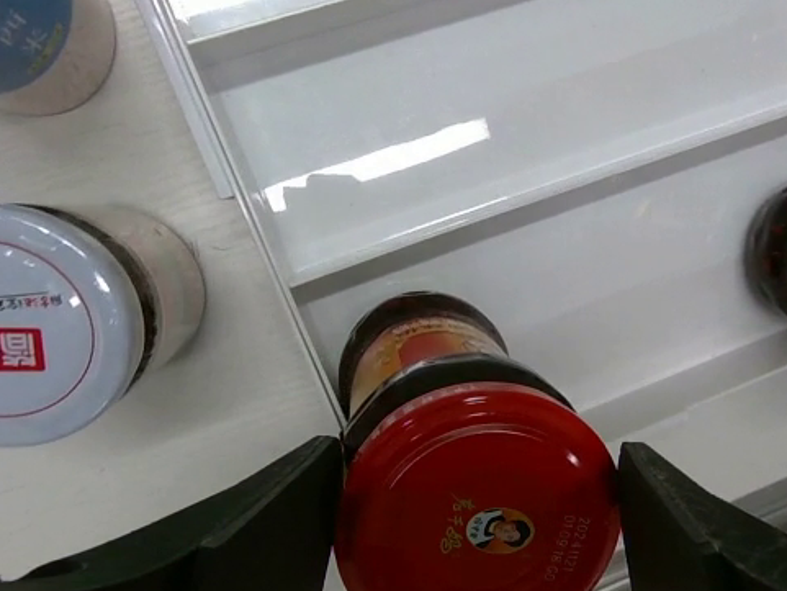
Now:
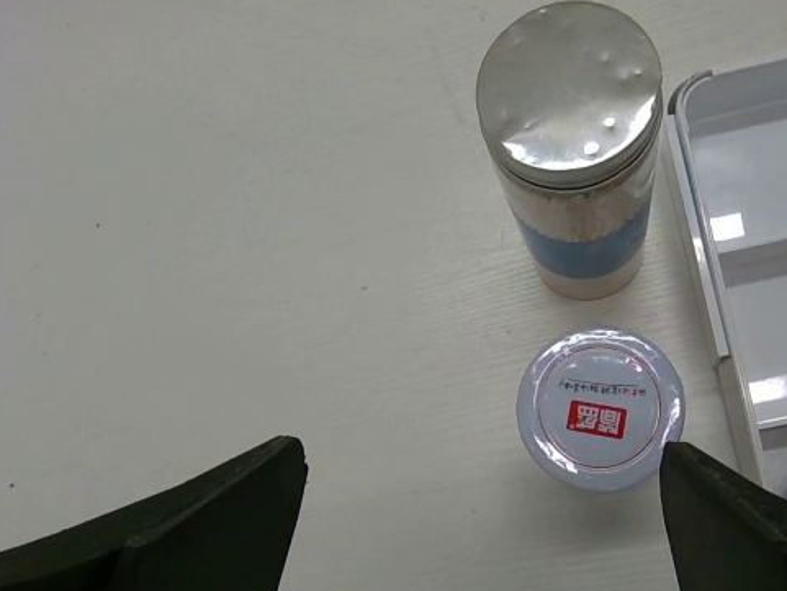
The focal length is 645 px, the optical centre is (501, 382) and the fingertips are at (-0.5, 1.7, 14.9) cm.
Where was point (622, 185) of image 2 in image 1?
out of view
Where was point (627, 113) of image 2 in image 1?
out of view
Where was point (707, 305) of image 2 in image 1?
[190, 124]
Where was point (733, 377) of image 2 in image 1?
[247, 225]
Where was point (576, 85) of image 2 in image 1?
out of view
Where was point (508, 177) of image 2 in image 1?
out of view
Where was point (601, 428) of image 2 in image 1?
[9, 361]
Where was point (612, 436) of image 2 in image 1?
[29, 368]
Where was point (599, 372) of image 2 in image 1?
out of view
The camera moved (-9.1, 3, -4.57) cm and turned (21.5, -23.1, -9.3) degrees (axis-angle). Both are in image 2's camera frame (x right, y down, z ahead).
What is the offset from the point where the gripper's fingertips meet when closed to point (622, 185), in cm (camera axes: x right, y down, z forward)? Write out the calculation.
In image 1: out of view, so can't triangulate
Depth by eye ~ 20.9 cm
Right of the camera = (x - centre x) * depth / focal length = (622 - 501) * 20.9 / 645 = 3.9 cm
Down from the camera = (y - centre y) * depth / focal length = (185 - 382) * 20.9 / 645 = -6.4 cm
From the fingertips = (right, down, depth) - fingertips = (3.9, -6.4, 20.9) - (-0.5, 1.7, 14.9) = (4.4, -8.1, 6.0) cm
Between the fingers? no
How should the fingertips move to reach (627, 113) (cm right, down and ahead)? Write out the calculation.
In image 1: out of view, so can't triangulate
Depth by eye ~ 18.9 cm
Right of the camera = (x - centre x) * depth / focal length = (627 - 501) * 18.9 / 645 = 3.7 cm
Down from the camera = (y - centre y) * depth / focal length = (113 - 382) * 18.9 / 645 = -7.9 cm
From the fingertips = (right, down, depth) - fingertips = (3.7, -7.9, 18.9) - (-0.5, 1.7, 14.9) = (4.2, -9.6, 4.0) cm
Between the fingers? no
